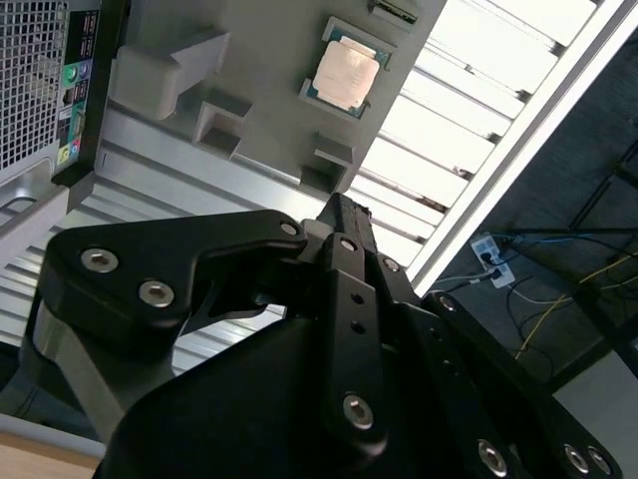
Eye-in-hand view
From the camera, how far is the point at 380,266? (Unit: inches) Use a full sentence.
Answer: The point at 380,266 lies at roughly 4.8 inches from the camera.
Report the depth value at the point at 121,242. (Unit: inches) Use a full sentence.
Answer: From the lens, the point at 121,242 is about 3.1 inches away.
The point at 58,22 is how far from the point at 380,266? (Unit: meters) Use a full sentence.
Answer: In the real scene, the point at 380,266 and the point at 58,22 are separated by 0.271 meters, point to point.
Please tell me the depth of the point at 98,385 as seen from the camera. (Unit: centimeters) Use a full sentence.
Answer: Along the camera's viewing axis, the point at 98,385 is 6.5 centimeters out.
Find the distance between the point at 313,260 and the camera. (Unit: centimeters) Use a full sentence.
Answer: Relative to the camera, the point at 313,260 sits at a depth of 11.2 centimeters.
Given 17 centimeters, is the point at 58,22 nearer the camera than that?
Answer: No
